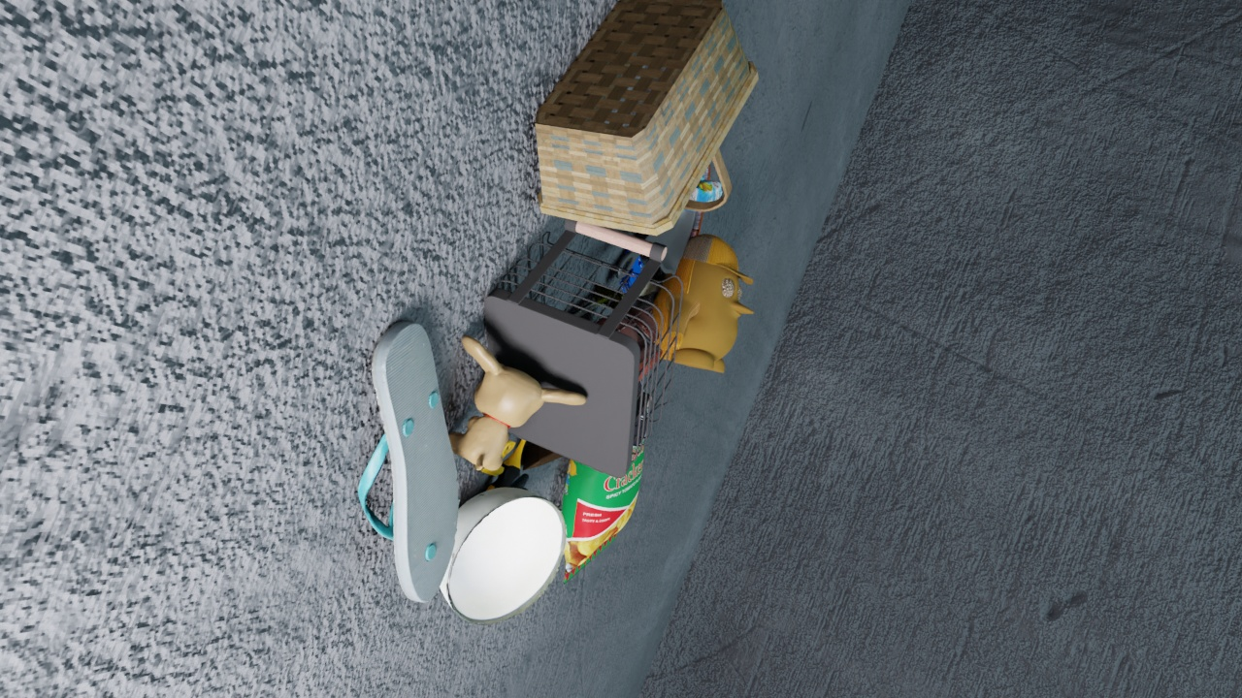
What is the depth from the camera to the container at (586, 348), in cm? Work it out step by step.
Edges: (587, 224), (550, 451)
Physical size across the line of sight ≈ 24.2 cm
Size in the image = √((587 - 550)² + (451 - 224)²) = 230 px
Focal length ≈ 890 px
Distance from the camera = focal length · physical size / size in the image = 890 · 24.2 / 230 = 93.6 cm
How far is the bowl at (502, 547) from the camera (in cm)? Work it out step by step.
Edges: (502, 487), (502, 618)
Physical size across the line of sight ≈ 14.4 cm
Size in the image = 618 - 487 = 131 px
Distance from the camera = focal length · physical size / size in the image = 890 · 14.4 / 131 = 97.8 cm
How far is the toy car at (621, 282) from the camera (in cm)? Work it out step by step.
Edges: (637, 253), (603, 304)
Physical size across the line of sight ≈ 8.1 cm
Size in the image = √((637 - 603)² + (304 - 253)²) = 61 px
Distance from the camera = focal length · physical size / size in the image = 890 · 8.1 / 61 = 118.2 cm
